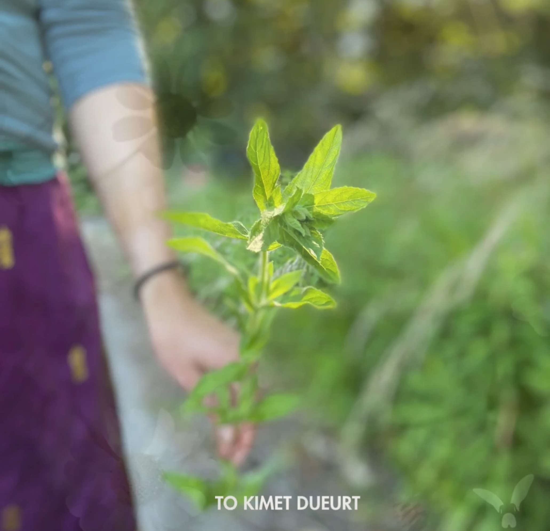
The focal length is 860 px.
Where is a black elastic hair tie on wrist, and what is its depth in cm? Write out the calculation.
Pixel: (154, 273)
Opposite edges: (134, 287), (179, 261)
Size in pixels = sqrt((179 - 134)^2 + (287 - 261)^2) = 52 px
Real size ≈ 5.9 cm
Depth = focal length * real size / size in pixels = 860 * 5.9 / 52 = 97.6 cm
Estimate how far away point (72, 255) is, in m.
0.981
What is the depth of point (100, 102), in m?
0.951
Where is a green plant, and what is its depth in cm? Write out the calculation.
Pixel: (267, 287)
Opposite edges: (203, 507), (338, 125)
Size in pixels = sqrt((338 - 203)^2 + (507 - 125)^2) = 405 px
Real size ≈ 36.1 cm
Depth = focal length * real size / size in pixels = 860 * 36.1 / 405 = 76.7 cm
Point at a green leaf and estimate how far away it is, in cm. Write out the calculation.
Pixel: (263, 163)
Opposite edges: (259, 119), (265, 208)
Size in pixels = sqrt((265 - 259)^2 + (208 - 119)^2) = 89 px
Real size ≈ 7.2 cm
Depth = focal length * real size / size in pixels = 860 * 7.2 / 89 = 69.6 cm
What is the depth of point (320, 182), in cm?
70.6
